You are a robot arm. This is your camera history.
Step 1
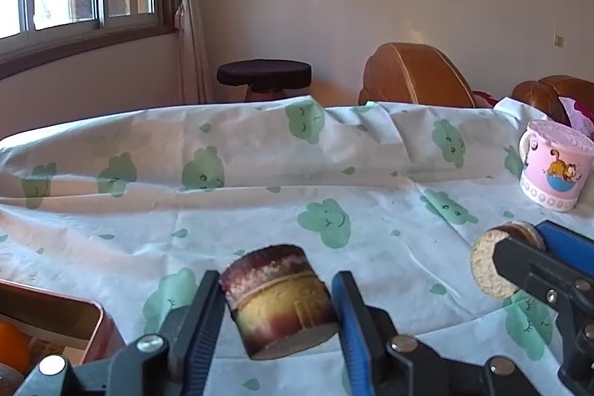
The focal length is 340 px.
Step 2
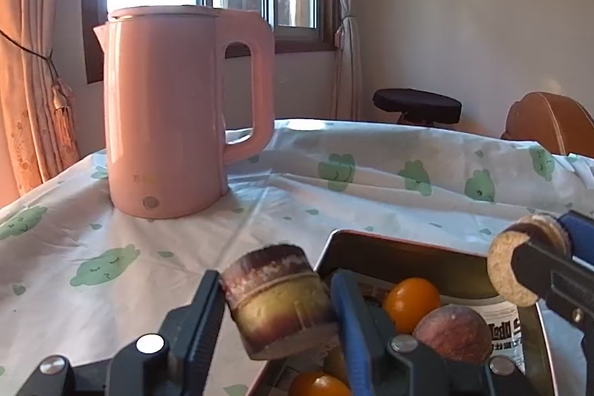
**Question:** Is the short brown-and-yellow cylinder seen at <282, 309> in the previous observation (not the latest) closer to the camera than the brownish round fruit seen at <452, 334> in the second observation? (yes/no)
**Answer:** Yes.

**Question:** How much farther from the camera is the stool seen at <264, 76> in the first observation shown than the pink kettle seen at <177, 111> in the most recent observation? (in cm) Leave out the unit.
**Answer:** 156.7

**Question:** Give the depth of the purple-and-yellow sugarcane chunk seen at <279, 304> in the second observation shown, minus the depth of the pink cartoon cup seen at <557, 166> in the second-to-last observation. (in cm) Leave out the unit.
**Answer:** -18.2

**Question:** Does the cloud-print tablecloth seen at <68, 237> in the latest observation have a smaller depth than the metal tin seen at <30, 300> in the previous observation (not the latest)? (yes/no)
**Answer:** No.

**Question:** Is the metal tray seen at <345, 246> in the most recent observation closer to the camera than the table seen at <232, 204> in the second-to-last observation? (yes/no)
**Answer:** Yes.

